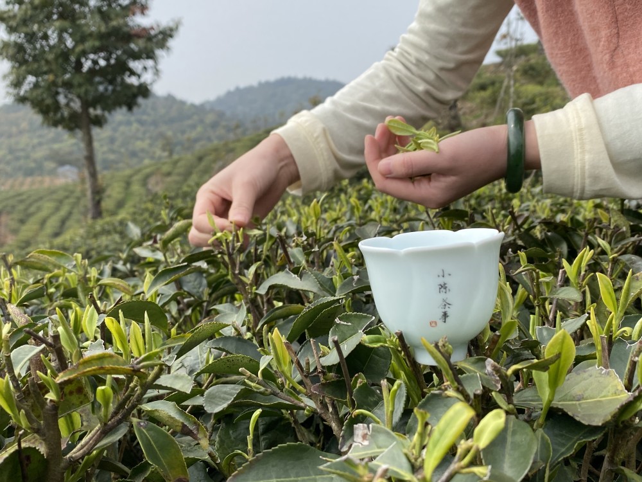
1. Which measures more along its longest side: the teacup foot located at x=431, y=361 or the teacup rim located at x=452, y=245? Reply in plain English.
The teacup rim is larger.
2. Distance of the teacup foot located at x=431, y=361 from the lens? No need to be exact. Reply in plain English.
The teacup foot located at x=431, y=361 sits about 39 cm away.
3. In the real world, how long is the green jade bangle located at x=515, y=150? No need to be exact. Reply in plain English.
around 7 cm
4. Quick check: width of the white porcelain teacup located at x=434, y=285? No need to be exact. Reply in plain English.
Roughly 7 cm.
